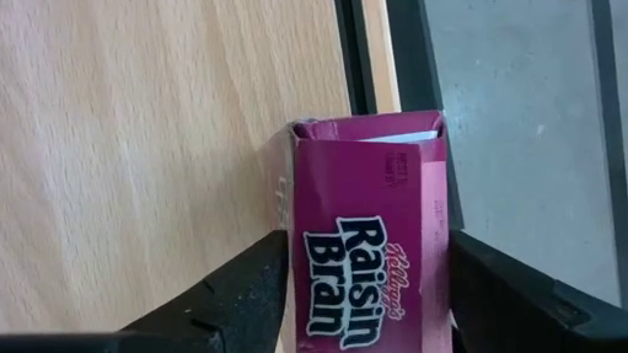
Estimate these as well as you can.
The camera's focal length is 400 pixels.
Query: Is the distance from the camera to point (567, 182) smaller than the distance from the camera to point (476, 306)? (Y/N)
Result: N.
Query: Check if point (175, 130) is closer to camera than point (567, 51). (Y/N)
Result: Y.
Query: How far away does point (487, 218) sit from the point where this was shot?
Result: 119.7 centimetres.
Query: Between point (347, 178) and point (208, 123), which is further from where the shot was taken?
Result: Point (208, 123).
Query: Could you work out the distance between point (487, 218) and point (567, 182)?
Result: 31.4 centimetres.
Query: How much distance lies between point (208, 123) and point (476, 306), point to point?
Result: 15.8 centimetres.
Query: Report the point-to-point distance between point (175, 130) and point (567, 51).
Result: 140.3 centimetres.
